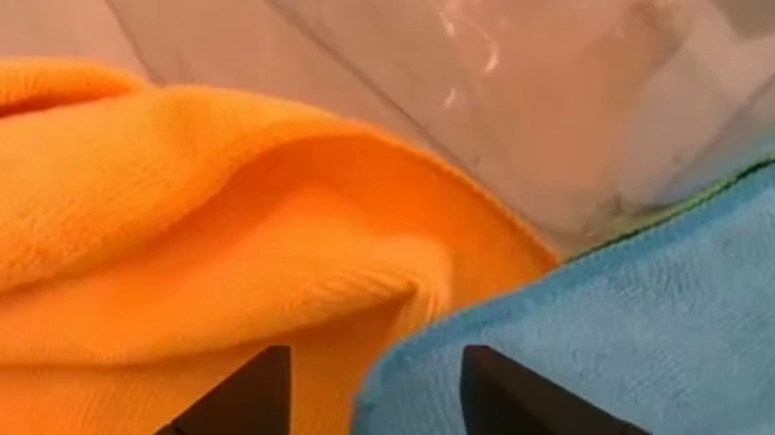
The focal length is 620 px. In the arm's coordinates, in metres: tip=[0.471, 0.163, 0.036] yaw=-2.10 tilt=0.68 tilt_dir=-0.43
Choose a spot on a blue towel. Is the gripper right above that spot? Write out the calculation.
Blue towel: pixel (741, 327)
Going straight down, the gripper lands at: (383, 380)
Offset right in the image ~ 0.078 m
Offset up in the image ~ 0.012 m
Image right, in the arm's axes = (cos(yaw), sin(yaw)) = (cos(-2.10), sin(-2.10)) = (-0.505, -0.863)
Image up, in the arm's axes = (-sin(yaw), cos(yaw)) = (0.863, -0.505)
Move = offset right * image right + offset up * image up = 0.078 * (-0.505, -0.863) + 0.012 * (0.863, -0.505) = (-0.029, -0.073) m
Target = tip + move = (0.471, 0.163) + (-0.029, -0.073) = (0.442, 0.090) m
Distance to move = sqrt((-0.029)**2 + (-0.073)**2) = 0.079 m
Lined up (within 0.02 m)? 0.079 >= 0.02, so no
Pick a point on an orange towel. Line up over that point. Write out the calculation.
Orange towel: pixel (33, 237)
Going straight down, the gripper lands at: (383, 380)
Offset right in the image ~ -0.076 m
Offset up in the image ~ 0.032 m
Image right, in the arm's axes = (cos(yaw), sin(yaw)) = (cos(-2.10), sin(-2.10)) = (-0.505, -0.863)
Image up, in the arm's axes = (-sin(yaw), cos(yaw)) = (0.863, -0.505)
Move = offset right * image right + offset up * image up = -0.076 * (-0.505, -0.863) + 0.032 * (0.863, -0.505) = (0.066, 0.049) m
Target = tip + move = (0.471, 0.163) + (0.066, 0.049) = (0.537, 0.212) m
Distance to move = sqrt(0.066**2 + 0.049**2) = 0.082 m
Lined up already (within 0.02 m)? 0.082 >= 0.02, so no
